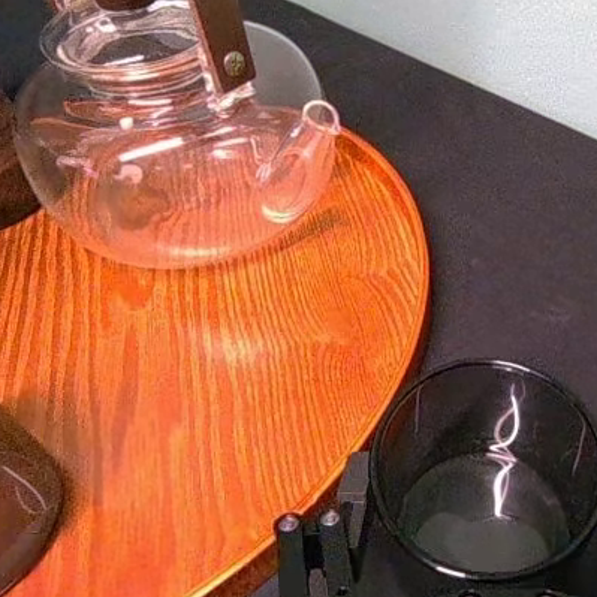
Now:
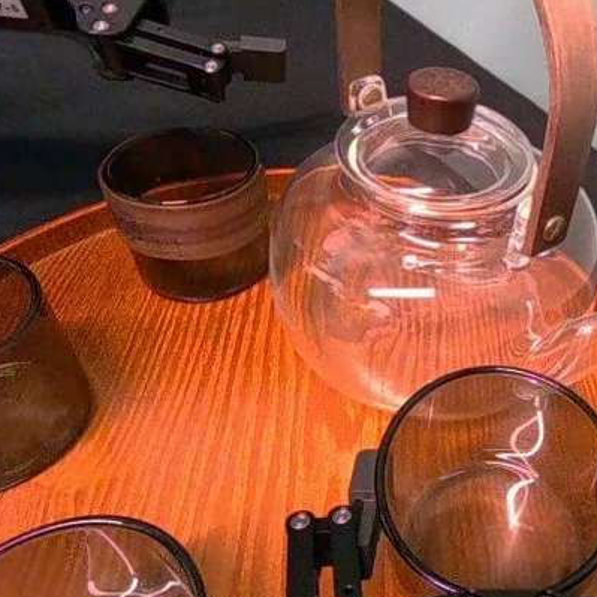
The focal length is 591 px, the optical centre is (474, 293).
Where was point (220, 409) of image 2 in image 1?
[19, 306]
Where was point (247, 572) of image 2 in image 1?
[60, 409]
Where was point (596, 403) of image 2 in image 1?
[356, 221]
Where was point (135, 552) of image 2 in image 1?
out of view
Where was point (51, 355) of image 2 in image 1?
out of view
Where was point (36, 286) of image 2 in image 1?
out of view
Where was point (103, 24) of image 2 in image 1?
out of view
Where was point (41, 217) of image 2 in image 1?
out of view
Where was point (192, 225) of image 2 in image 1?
out of view
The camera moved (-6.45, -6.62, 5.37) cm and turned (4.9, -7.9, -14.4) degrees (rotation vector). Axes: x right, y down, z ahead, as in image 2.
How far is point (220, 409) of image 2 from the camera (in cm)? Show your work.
In image 1: (19, 306)
Lens distortion: too large to triangulate
Depth ≈ 24.5 cm
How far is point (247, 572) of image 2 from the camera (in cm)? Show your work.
In image 1: (60, 409)
Lens distortion: small
With the camera's turn undone = (60, 409) rotated by (-4.9, 7.9, 14.4) degrees = (146, 360)
Disparity in y = 360 - 572 = -212 px
Pixels from centre = 360 - 293 = 67 px
Depth = (focal length * move down - pixels from centre * move ahead) / disparity = (591 * (-6.62) - 67 * 5.37) / (-212) = (-3912.42 - 359.79) / (-212) = -4272.21 / (-212) = 20.2 cm
